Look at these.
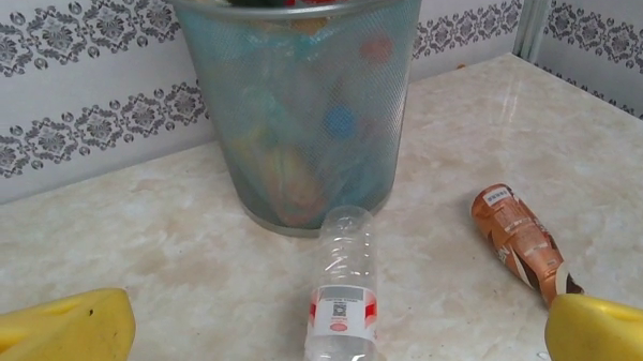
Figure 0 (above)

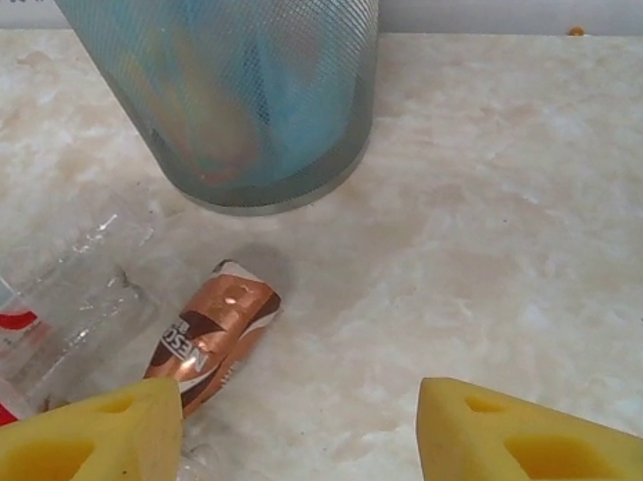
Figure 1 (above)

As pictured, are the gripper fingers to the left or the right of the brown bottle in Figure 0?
Left
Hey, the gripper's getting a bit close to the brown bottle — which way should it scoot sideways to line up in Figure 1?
Left
